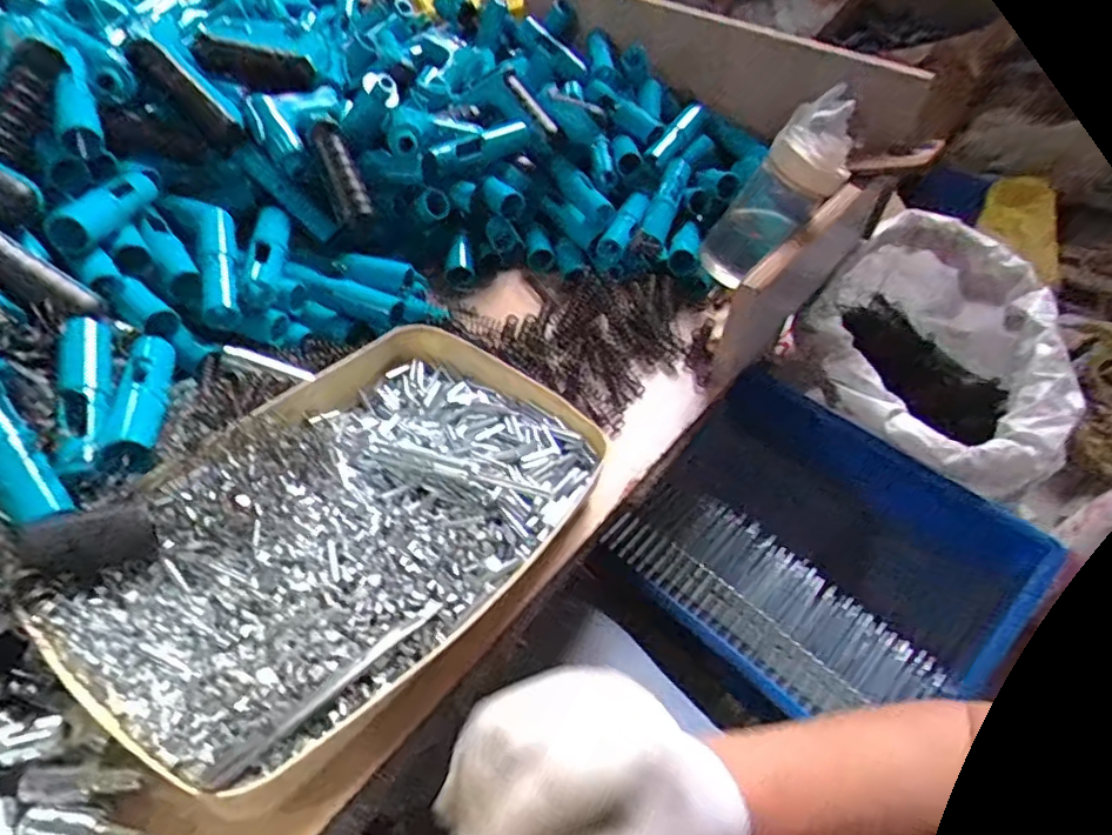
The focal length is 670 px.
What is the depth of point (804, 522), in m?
0.62
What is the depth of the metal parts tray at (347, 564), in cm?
45.2
